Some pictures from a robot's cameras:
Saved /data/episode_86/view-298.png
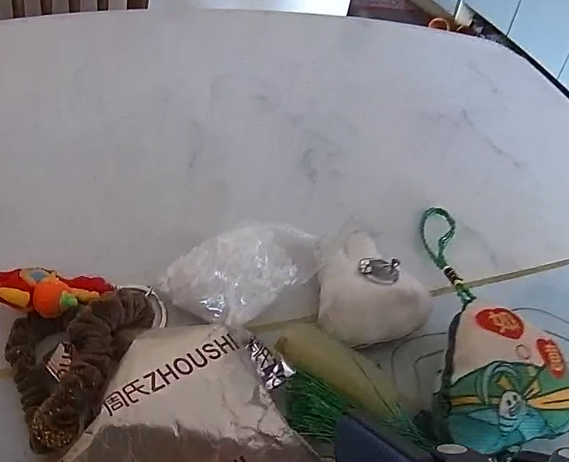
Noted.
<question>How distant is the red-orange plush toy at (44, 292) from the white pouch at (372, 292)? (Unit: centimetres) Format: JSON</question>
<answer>{"result_cm": 12.9}</answer>
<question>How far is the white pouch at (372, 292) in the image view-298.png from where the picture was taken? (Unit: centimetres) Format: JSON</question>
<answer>{"result_cm": 22.5}</answer>
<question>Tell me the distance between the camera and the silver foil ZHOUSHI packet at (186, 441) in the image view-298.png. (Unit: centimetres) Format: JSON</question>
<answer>{"result_cm": 14.1}</answer>
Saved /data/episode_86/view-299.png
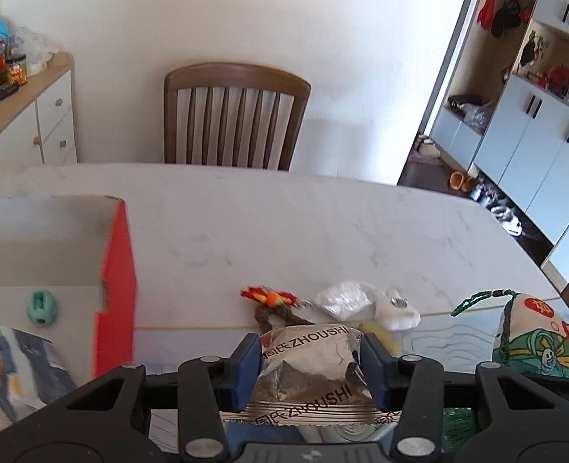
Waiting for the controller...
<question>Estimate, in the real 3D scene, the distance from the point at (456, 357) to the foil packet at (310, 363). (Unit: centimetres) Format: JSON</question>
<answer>{"result_cm": 29.3}</answer>
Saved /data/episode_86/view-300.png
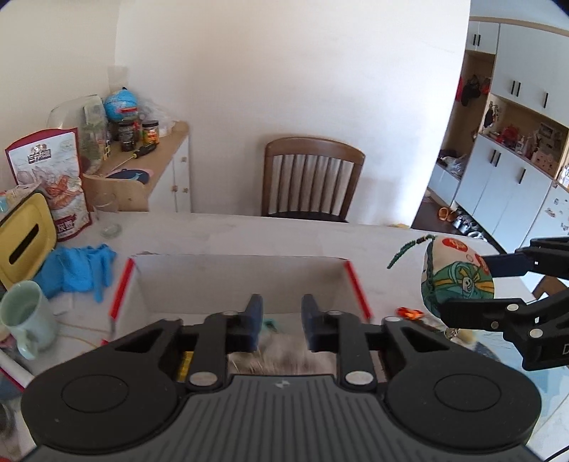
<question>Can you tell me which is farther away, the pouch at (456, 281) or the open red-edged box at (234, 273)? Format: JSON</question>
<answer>{"result": "open red-edged box"}</answer>
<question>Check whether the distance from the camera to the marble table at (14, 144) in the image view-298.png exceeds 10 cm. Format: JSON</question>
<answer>{"result": true}</answer>
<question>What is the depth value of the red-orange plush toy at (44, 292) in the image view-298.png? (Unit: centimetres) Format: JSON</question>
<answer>{"result_cm": 19.1}</answer>
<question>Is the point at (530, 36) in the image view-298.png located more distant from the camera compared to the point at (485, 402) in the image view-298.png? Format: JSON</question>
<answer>{"result": true}</answer>
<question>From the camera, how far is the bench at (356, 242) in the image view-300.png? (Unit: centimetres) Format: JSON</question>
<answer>{"result_cm": 55.9}</answer>
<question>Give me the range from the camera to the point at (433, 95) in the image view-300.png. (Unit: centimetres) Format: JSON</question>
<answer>{"result_cm": 104.1}</answer>
